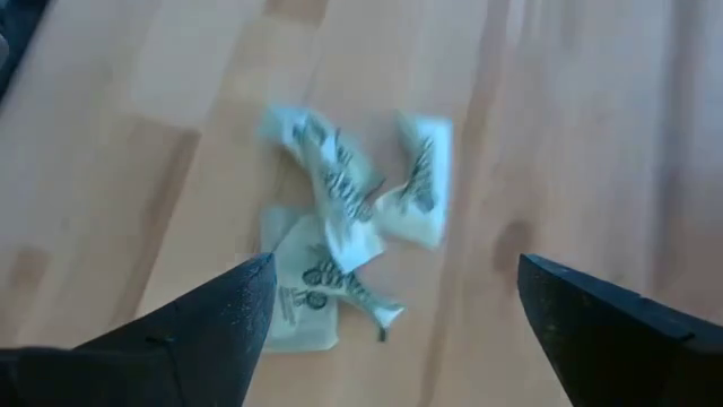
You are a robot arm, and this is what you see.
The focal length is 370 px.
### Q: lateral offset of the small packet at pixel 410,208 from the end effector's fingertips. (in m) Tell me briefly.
0.009 m right.

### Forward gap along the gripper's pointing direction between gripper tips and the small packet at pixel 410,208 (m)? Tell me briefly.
Still 0.061 m.

